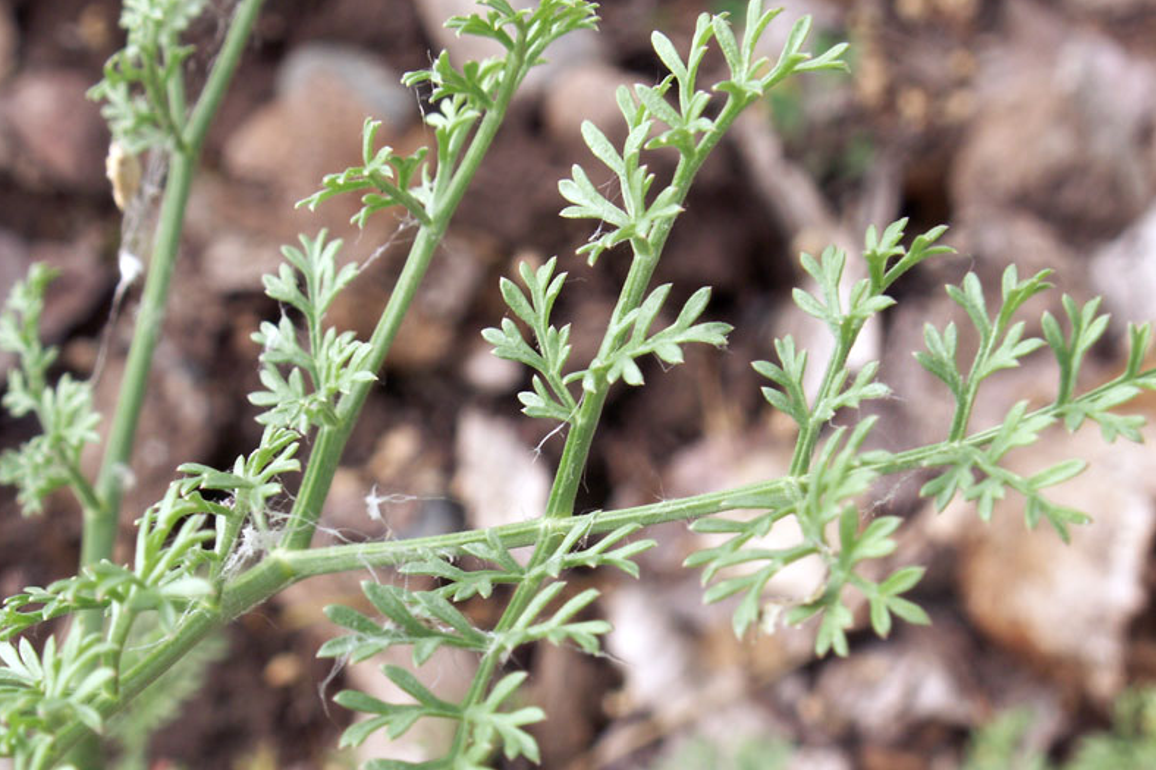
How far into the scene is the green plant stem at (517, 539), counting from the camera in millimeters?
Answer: 132 millimetres
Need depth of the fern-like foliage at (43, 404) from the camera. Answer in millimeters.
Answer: 166 millimetres
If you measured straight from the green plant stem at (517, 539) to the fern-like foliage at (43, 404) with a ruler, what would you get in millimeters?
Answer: 59 millimetres
